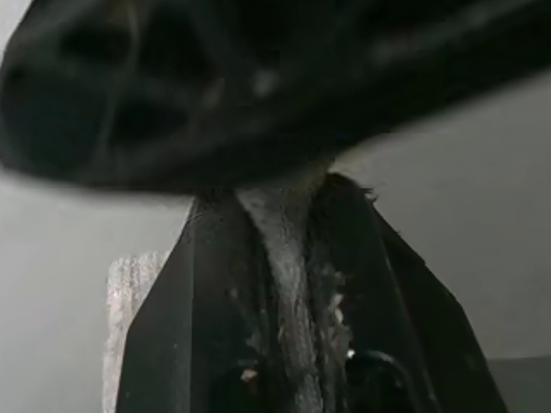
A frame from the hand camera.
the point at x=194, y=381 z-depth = 6.5 cm
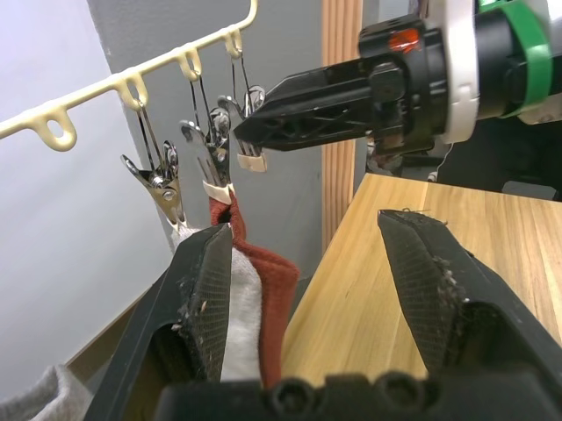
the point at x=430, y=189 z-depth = 51.0 cm
